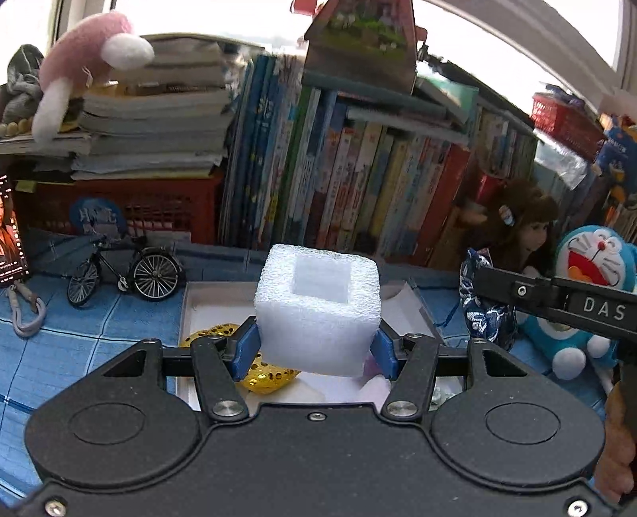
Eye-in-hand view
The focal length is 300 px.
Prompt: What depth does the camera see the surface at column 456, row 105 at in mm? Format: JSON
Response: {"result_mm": 379}

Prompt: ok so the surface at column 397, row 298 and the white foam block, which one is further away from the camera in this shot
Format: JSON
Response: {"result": "surface at column 397, row 298"}

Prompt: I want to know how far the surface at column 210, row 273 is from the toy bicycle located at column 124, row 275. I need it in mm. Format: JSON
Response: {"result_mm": 121}

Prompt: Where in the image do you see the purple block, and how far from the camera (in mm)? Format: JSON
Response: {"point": null, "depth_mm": null}

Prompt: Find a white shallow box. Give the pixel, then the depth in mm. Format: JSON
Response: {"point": [191, 294], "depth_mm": 332}

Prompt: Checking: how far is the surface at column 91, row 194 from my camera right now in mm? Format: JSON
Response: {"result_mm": 323}

